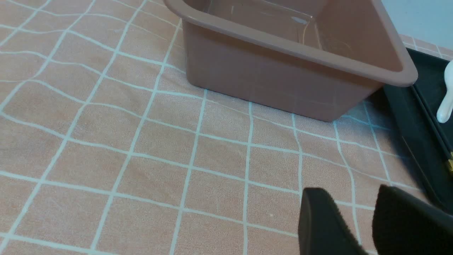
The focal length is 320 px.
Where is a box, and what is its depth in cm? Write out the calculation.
Pixel: (283, 71)
Edges: (185, 60), (412, 60)
Apparent span = 412 - 185 = 227 px
Physical span ≈ 21.4 cm
Depth = focal length · physical span / apparent span = 320 · 21.4 / 227 = 30.2 cm
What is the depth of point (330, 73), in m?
0.276
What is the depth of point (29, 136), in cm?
23.8
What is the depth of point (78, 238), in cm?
20.3
